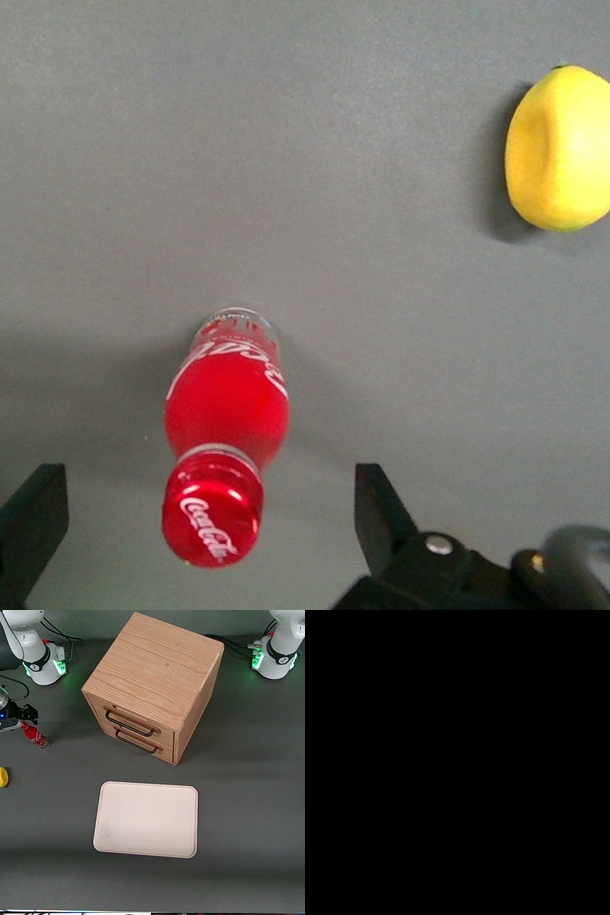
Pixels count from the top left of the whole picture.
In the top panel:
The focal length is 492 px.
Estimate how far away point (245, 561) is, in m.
0.336
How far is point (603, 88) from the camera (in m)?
0.243
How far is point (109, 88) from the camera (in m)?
0.282
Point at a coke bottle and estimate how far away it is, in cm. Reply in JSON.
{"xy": [223, 426], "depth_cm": 15.9}
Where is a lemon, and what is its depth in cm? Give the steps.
Position in the image: (567, 150)
Opposite edges: (565, 65), (565, 230)
Span in the image = 230 - 65 = 165 px
True span ~ 8.5 cm
Distance = focal length * true span / span in the image = 492 * 8.5 / 165 = 25.3 cm
